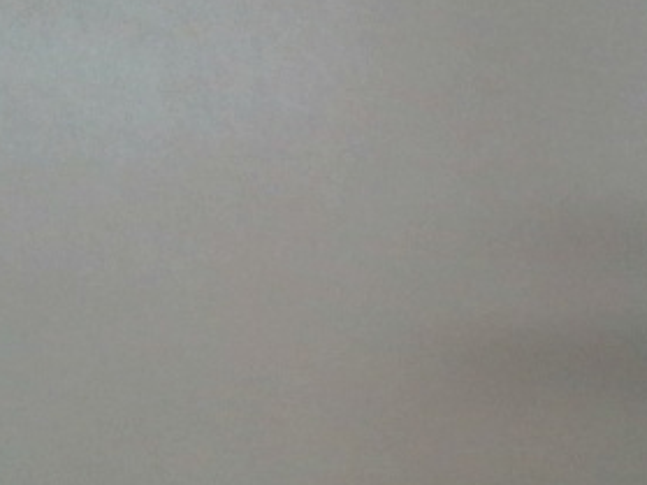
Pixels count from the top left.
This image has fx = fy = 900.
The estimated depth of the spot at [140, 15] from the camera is 0.618 meters.
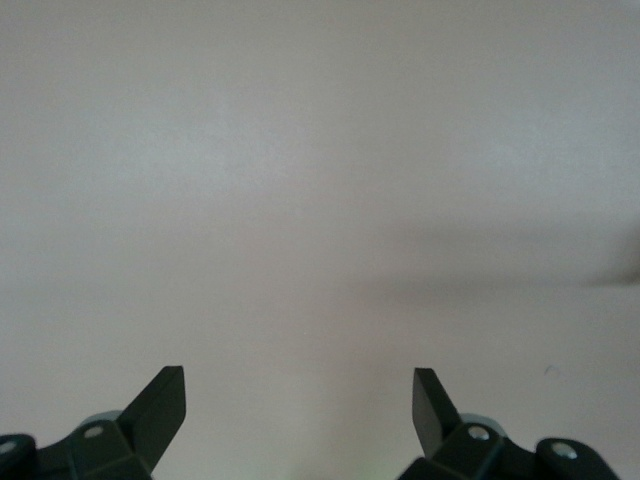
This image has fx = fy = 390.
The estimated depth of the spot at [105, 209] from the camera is 0.621 meters.
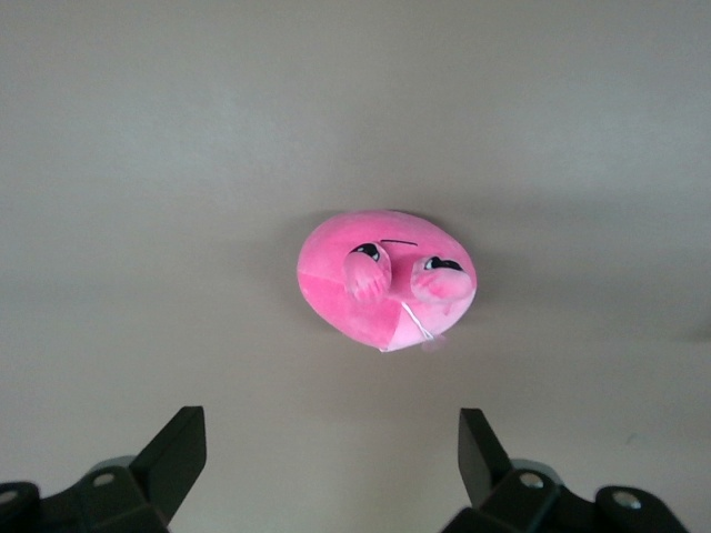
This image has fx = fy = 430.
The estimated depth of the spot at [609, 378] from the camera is 0.566 meters.
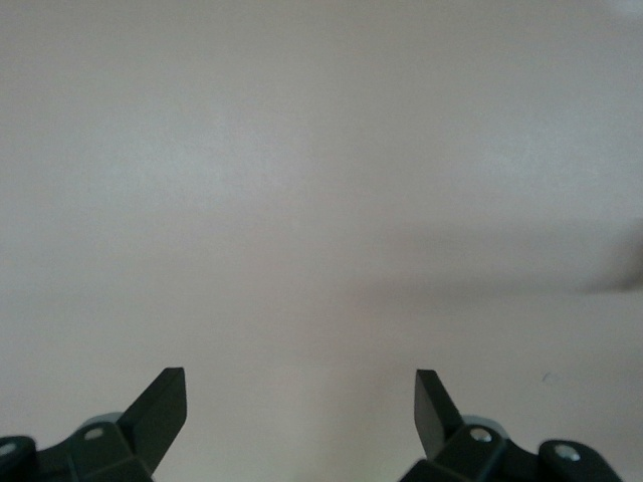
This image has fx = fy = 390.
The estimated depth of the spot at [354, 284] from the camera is 0.632 meters.
